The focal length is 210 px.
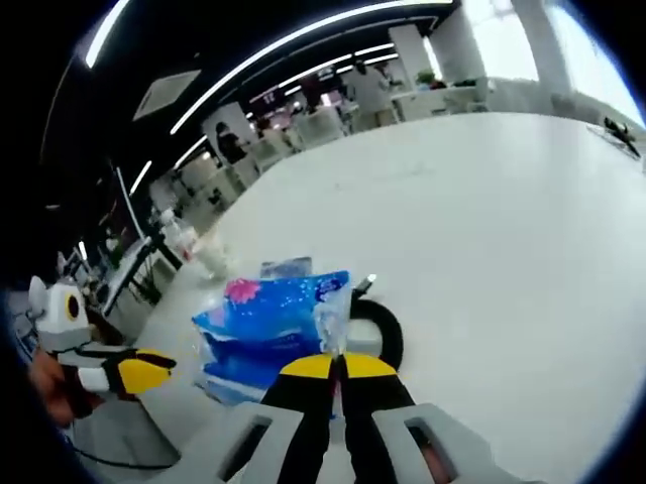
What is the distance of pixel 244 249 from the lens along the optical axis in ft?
1.46

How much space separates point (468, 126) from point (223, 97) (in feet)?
16.13

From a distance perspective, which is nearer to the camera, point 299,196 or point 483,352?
point 483,352

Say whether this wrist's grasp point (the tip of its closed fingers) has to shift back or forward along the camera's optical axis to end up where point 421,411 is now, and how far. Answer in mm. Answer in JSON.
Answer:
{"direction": "back", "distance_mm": 75}

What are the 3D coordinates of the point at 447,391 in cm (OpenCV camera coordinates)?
(9.2, 11.2, 12.7)

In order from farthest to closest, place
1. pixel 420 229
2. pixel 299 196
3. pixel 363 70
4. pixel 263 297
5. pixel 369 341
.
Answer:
1. pixel 363 70
2. pixel 299 196
3. pixel 420 229
4. pixel 369 341
5. pixel 263 297

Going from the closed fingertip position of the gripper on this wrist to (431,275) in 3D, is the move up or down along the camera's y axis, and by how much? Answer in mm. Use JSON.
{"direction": "up", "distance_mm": 29}

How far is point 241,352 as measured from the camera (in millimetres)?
133

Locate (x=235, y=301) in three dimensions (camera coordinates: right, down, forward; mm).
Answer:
(-83, 42, 166)

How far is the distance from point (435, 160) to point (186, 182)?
16.819 feet

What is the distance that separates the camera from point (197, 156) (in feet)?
12.25

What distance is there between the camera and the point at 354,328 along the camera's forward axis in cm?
21.0

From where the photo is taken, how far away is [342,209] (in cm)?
40.1

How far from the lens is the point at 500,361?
0.397 ft

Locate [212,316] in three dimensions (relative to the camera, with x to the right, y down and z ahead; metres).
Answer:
(-0.102, 0.054, 0.155)

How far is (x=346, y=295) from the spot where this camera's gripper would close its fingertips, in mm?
29

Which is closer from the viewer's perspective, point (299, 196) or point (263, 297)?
point (263, 297)

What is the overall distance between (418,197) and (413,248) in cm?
12.5

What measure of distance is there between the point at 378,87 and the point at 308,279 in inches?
108.51

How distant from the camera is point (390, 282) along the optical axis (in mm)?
235

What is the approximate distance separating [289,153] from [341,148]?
2.17 metres

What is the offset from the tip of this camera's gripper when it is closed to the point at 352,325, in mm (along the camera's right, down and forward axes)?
(9, 21, 86)

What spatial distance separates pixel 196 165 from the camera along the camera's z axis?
3760mm

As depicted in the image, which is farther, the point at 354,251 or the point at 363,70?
the point at 363,70

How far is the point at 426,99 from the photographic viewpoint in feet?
7.17

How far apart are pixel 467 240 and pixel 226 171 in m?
3.97

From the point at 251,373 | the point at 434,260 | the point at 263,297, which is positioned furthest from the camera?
the point at 434,260
